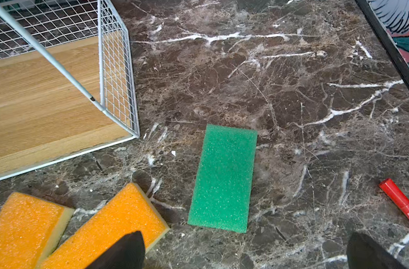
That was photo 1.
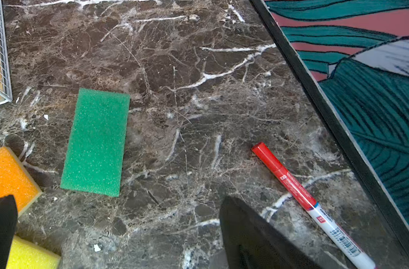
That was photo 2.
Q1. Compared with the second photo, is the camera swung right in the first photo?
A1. no

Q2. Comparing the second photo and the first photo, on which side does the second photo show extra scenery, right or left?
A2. right

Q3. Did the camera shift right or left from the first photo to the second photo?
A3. right

